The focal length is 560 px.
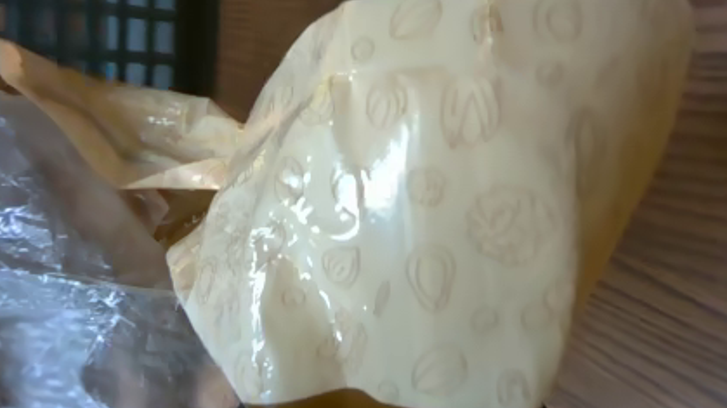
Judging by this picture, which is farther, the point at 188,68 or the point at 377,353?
the point at 188,68

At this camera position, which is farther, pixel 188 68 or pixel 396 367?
pixel 188 68

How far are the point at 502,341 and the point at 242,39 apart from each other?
464mm

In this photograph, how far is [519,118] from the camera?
6.9cm

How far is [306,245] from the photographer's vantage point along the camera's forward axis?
77mm

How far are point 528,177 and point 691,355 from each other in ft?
0.615

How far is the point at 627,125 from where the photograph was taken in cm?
7.3

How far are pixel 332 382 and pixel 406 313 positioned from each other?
0.013 meters

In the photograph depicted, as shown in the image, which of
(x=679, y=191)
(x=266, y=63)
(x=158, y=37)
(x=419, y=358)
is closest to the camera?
(x=419, y=358)

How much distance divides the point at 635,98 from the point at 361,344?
4.9cm

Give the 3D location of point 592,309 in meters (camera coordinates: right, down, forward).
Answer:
(0.101, 0.047, 0.242)

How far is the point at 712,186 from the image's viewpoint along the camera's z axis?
0.647 feet

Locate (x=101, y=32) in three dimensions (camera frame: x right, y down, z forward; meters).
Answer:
(-0.206, -0.136, 0.457)

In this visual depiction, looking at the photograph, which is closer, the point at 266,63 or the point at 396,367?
the point at 396,367

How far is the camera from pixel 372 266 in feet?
0.234

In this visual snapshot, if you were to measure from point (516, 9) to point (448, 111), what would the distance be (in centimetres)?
1.8

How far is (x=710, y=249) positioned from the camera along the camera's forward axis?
0.200m

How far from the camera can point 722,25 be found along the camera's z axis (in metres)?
0.189

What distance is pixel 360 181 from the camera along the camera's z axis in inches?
2.92

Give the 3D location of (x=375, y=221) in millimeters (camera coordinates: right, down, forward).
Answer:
(2, 2, 72)

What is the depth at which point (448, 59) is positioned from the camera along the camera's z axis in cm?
7.3

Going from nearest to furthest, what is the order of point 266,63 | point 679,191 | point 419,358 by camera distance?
point 419,358
point 679,191
point 266,63

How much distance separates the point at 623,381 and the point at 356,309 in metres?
0.206
